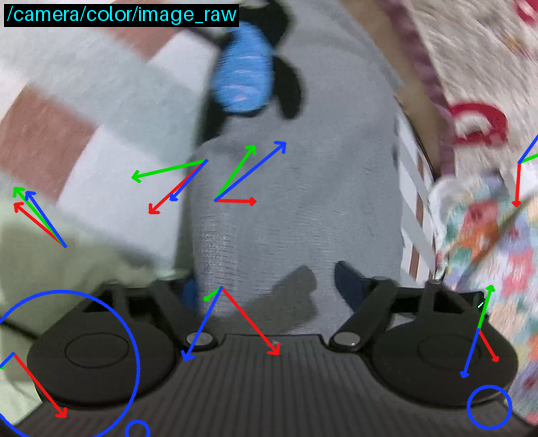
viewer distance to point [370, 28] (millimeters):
386
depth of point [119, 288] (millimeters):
81
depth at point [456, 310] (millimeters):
66
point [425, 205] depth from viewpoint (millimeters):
541
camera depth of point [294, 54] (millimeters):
203
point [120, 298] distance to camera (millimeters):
74
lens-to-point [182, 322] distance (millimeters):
67
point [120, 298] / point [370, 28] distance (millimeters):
573
